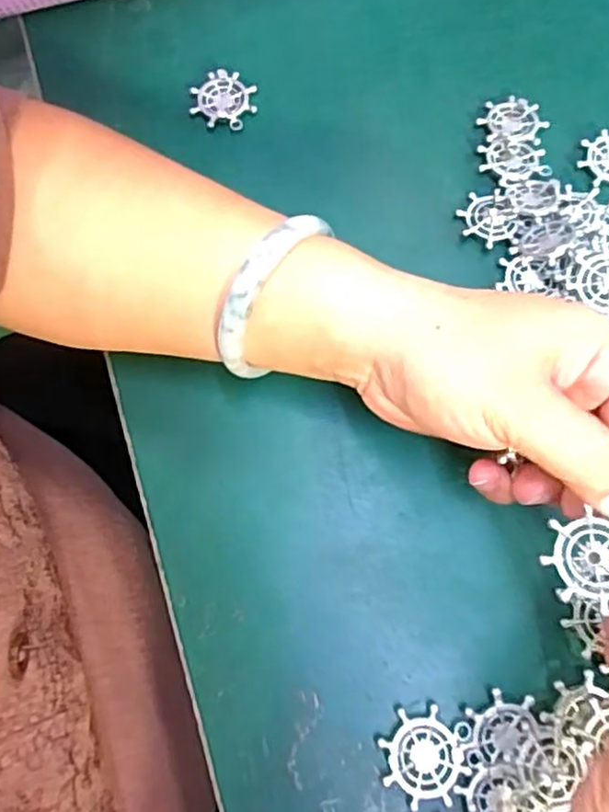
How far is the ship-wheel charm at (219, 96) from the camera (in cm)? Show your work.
Edges: (188, 91), (257, 91)
Real size ≈ 3.5 cm
Apparent size = 257 − 188 = 69 px
Focal length ≈ 660 px
Distance = focal length × real size / apparent size = 660 × 3.5 / 69 = 33.5 cm
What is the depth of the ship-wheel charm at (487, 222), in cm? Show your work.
Edges: (469, 194), (494, 247)
Real size ≈ 2.8 cm
Apparent size = √((494 − 469)² + (247 − 194)²) = 59 px
Distance = focal length × real size / apparent size = 660 × 2.8 / 59 = 31.3 cm
